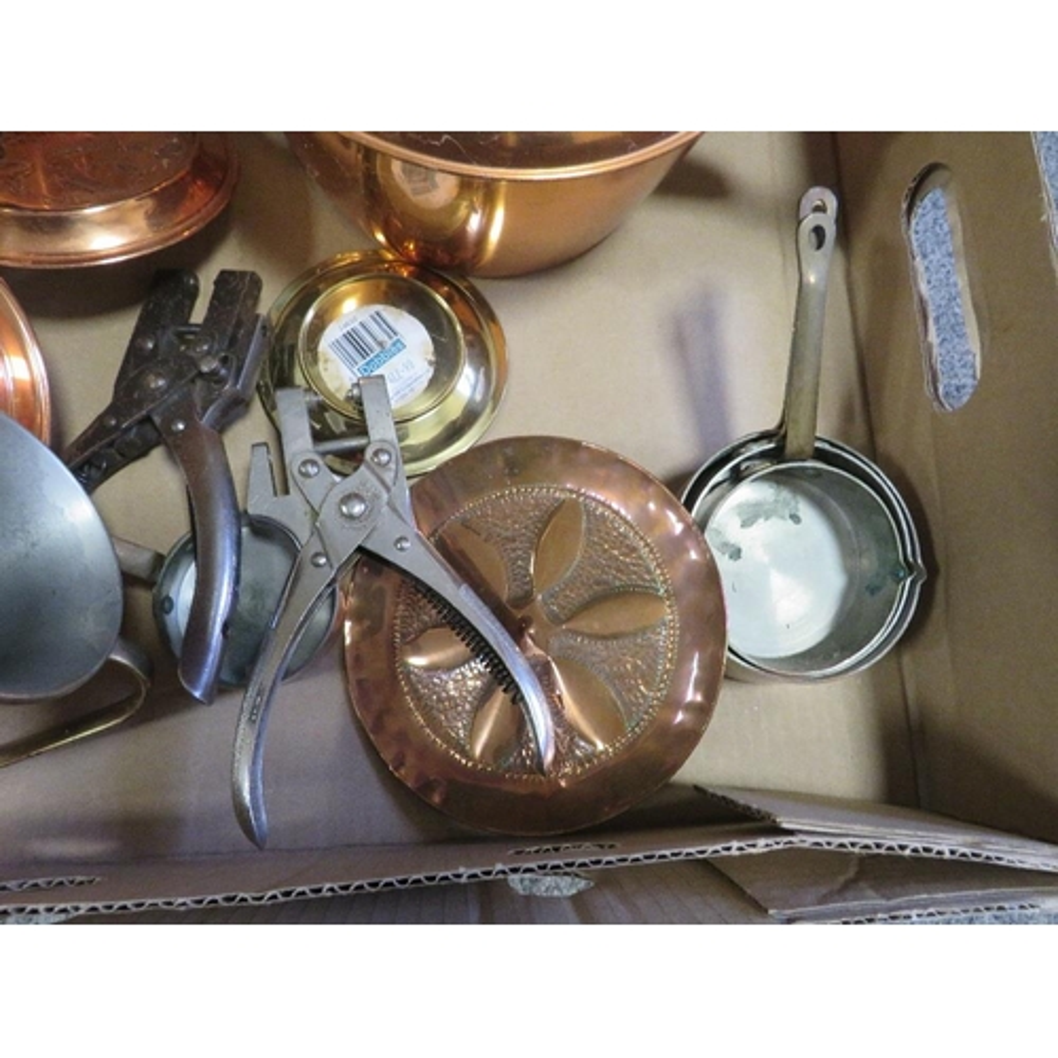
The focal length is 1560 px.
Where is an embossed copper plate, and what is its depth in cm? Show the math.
Location: (566, 616)
Edge pixels: (455, 815), (629, 464)
Size in the image = sqrt((629 - 455)**2 + (815 - 464)**2) = 392 px
Real size ~ 14.9 cm
Depth = focal length * real size / size in the image = 1560 * 14.9 / 392 = 59.3 cm
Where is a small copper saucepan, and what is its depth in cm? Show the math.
Location: (807, 519)
Edge pixels: (803, 197), (811, 680)
Size in the image = sqrt((811 - 803)**2 + (680 - 197)**2) = 483 px
Real size ~ 19.7 cm
Depth = focal length * real size / size in the image = 1560 * 19.7 / 483 = 63.6 cm
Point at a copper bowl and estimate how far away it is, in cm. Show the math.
Location: (489, 191)
Edge pixels: (329, 191), (659, 183)
Size in the image = sqrt((659 - 329)**2 + (191 - 183)**2) = 330 px
Real size ~ 11.8 cm
Depth = focal length * real size / size in the image = 1560 * 11.8 / 330 = 55.8 cm
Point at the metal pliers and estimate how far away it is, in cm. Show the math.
Location: (335, 553)
Edge pixels: (263, 845), (360, 379)
Size in the image = sqrt((360 - 263)**2 + (845 - 379)**2) = 476 px
Real size ~ 16.5 cm
Depth = focal length * real size / size in the image = 1560 * 16.5 / 476 = 54.1 cm
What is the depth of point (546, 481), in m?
0.604
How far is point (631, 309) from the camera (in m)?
0.656
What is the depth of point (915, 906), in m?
0.479
